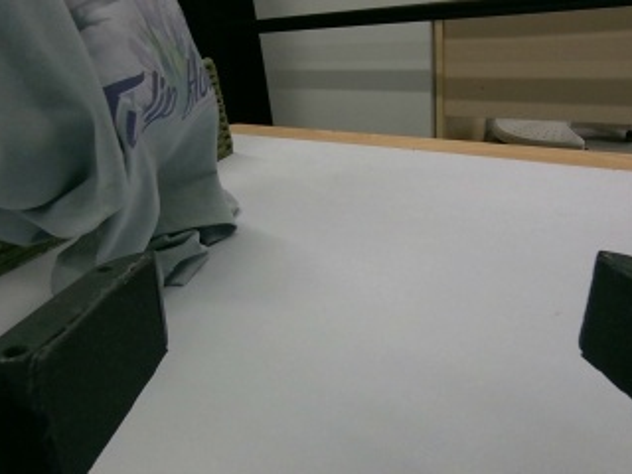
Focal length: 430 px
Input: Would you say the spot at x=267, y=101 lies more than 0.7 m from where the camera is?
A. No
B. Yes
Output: B
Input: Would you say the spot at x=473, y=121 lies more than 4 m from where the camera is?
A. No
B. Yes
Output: A
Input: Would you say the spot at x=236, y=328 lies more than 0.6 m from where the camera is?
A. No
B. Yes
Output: A
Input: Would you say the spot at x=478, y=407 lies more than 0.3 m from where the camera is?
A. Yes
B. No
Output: B
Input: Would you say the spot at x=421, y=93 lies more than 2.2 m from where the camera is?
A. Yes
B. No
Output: B
